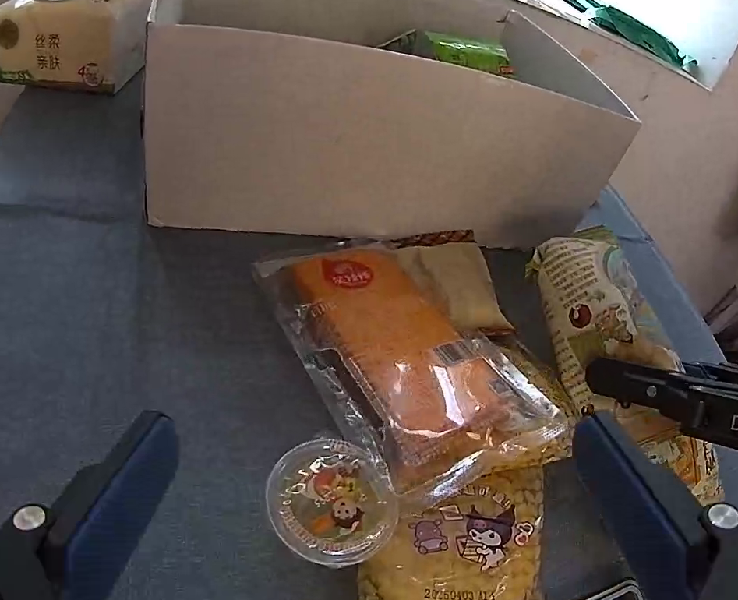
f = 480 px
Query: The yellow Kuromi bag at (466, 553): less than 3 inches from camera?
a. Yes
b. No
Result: b
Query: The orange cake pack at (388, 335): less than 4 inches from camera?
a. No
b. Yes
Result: a
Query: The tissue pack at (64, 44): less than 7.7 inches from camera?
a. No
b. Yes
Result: a
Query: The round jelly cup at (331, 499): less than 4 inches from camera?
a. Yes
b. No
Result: b
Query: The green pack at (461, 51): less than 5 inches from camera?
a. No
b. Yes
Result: a
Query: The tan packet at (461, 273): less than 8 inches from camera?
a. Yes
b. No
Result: b
